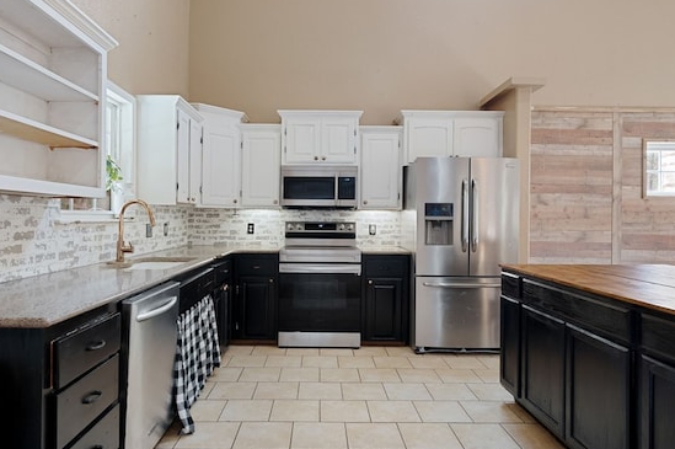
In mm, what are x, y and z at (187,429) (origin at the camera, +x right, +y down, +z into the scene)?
(-856, 1167, 2286)

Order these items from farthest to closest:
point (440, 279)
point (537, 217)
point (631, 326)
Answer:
point (537, 217) > point (440, 279) > point (631, 326)

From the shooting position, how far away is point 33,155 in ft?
6.52

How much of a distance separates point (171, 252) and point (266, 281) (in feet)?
3.03

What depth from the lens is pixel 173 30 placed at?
4.07 metres

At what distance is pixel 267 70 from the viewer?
4.60 meters

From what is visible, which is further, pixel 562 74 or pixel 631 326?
pixel 562 74

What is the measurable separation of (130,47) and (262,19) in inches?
75.9

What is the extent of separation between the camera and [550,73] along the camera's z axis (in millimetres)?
4726

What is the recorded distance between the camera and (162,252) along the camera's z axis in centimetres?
358

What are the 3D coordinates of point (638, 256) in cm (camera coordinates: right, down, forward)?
(335, 35, 470)

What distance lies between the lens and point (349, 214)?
454 centimetres

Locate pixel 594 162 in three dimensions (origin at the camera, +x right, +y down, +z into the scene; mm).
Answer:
(2846, -686, 4631)

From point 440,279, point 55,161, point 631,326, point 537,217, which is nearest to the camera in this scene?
point 631,326

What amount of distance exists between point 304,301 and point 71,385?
2.67 metres

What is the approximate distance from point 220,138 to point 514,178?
287 centimetres

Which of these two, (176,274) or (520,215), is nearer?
(176,274)

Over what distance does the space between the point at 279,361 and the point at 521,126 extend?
10.4 feet

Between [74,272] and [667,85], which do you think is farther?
[667,85]

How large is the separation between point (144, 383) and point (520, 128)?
3.78m

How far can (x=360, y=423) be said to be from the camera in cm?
251

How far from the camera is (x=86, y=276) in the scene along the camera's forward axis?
82.4 inches

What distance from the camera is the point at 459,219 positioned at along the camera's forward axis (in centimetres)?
382
